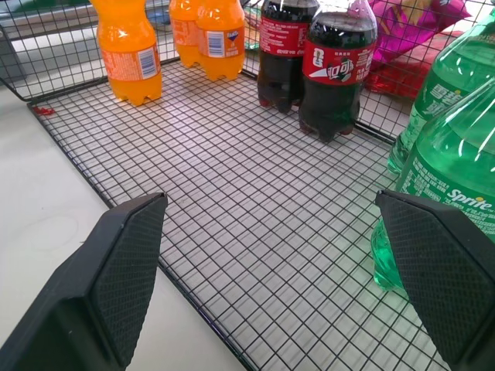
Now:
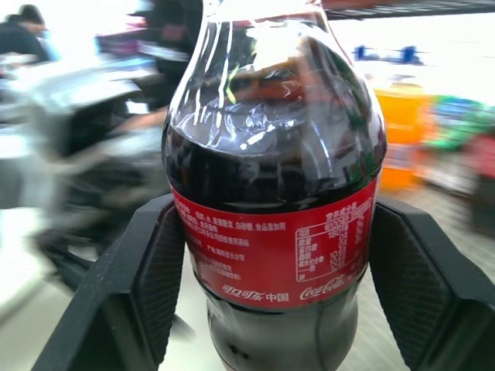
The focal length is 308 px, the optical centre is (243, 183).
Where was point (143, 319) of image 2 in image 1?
on the gripper
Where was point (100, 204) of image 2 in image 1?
out of view
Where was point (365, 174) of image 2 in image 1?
moved
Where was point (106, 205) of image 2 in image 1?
out of view
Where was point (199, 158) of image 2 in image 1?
moved
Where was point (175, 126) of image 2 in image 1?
moved
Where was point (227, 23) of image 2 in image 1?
out of view
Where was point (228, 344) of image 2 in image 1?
on the gripper
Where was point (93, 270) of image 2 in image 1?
on the gripper
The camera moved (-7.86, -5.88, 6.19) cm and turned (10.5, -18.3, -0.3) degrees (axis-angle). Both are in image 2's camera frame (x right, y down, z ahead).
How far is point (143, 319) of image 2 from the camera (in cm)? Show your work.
Match in image 1: it moves with the camera, so can't triangulate
Depth by eye ≈ 6.2 cm
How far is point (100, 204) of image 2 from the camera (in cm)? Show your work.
Match in image 1: out of view, so can't triangulate
Depth by eye ≈ 16.2 cm
